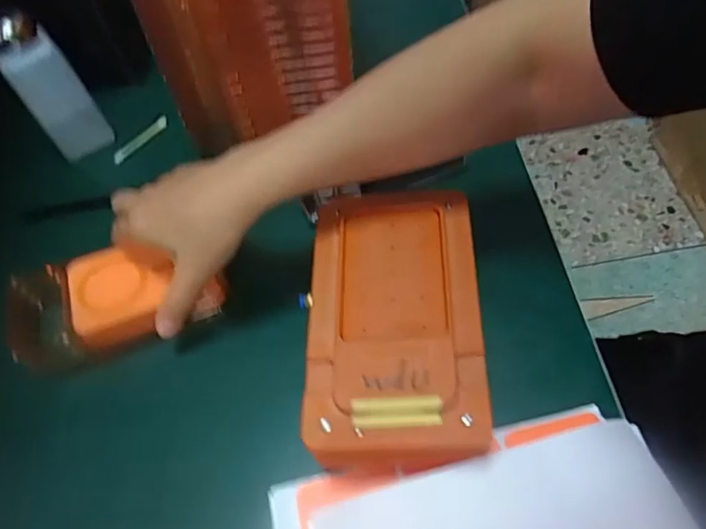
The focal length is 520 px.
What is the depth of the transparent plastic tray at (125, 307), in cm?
42.4
